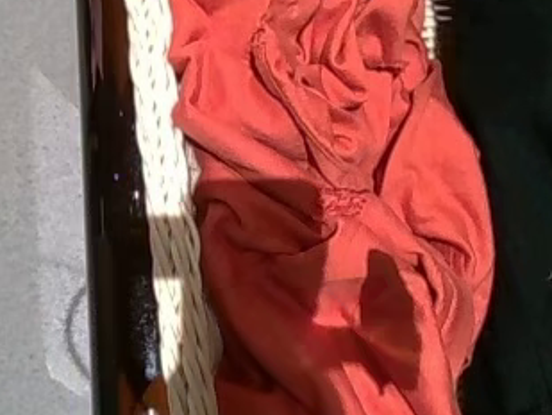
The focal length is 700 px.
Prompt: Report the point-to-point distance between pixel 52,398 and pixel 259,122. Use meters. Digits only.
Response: 0.446

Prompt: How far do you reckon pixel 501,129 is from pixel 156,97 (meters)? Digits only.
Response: 0.133

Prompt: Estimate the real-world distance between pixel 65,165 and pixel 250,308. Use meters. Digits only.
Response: 0.412

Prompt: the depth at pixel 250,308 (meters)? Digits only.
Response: 0.260

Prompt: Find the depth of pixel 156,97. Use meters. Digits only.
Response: 0.250

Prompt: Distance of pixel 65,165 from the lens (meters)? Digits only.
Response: 0.622

